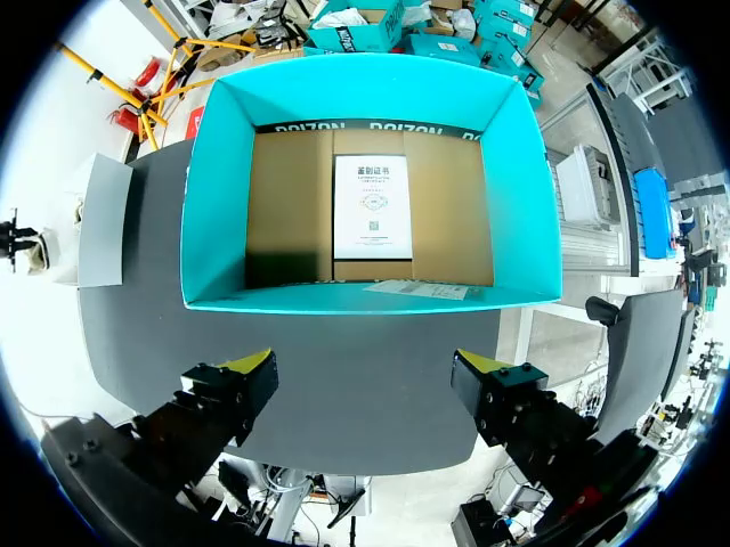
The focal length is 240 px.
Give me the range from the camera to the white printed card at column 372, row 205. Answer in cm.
34.8 cm.

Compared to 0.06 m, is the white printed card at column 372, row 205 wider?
Yes.

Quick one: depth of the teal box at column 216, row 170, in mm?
240 mm.

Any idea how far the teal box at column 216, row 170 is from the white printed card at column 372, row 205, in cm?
22.7 cm.

